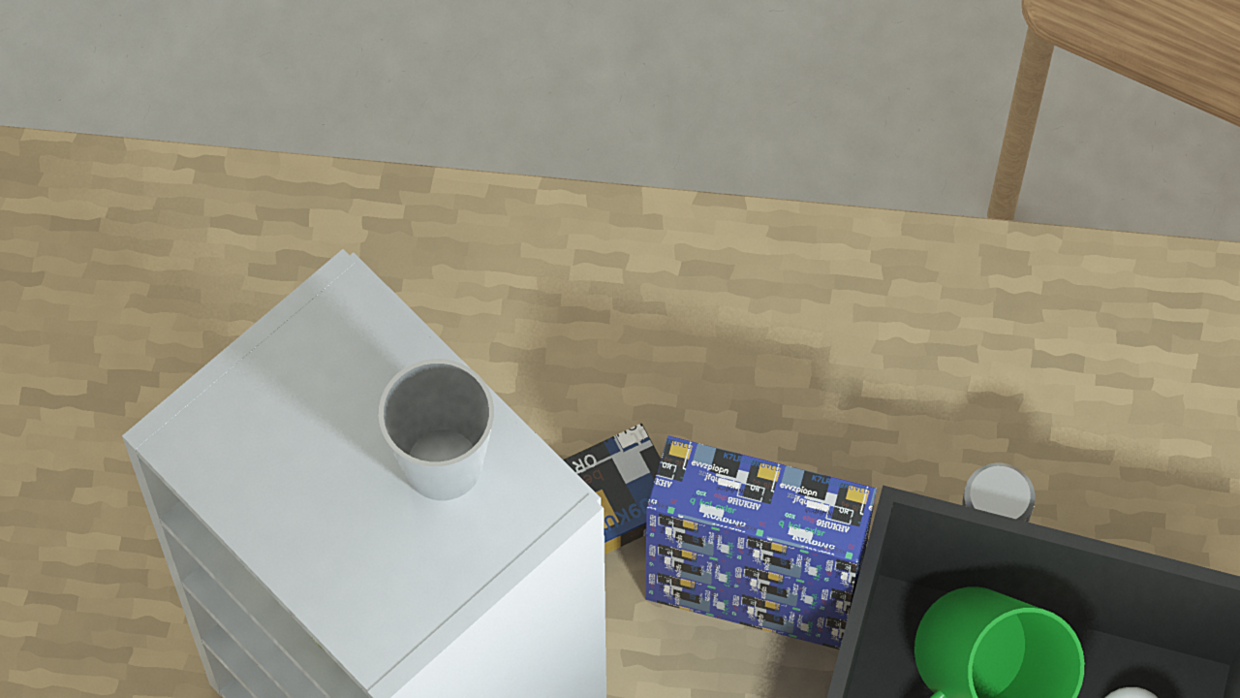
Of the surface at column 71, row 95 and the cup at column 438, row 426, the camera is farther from the surface at column 71, row 95.
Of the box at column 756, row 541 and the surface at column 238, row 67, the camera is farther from the surface at column 238, row 67.
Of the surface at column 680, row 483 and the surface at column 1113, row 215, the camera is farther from the surface at column 1113, row 215.
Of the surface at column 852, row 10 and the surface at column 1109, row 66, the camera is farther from the surface at column 852, row 10.
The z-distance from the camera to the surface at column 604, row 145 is 3.85 m.
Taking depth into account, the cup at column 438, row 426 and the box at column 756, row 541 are 0.41 m apart.
